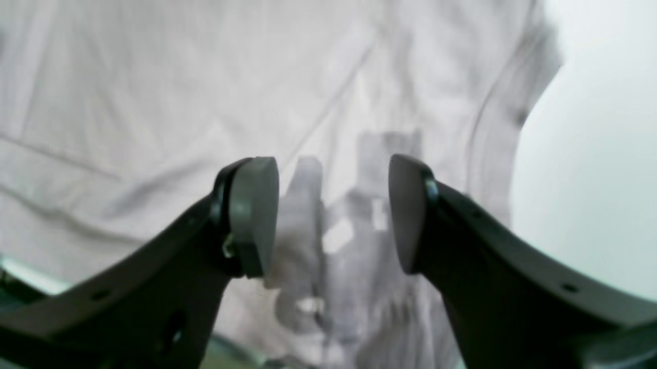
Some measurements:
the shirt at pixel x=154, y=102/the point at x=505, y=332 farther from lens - The shirt at pixel x=154, y=102
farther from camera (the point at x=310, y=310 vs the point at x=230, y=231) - The point at x=310, y=310
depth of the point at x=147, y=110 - 6.8 in
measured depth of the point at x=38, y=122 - 6.7 in
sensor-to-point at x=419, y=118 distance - 6.9 in
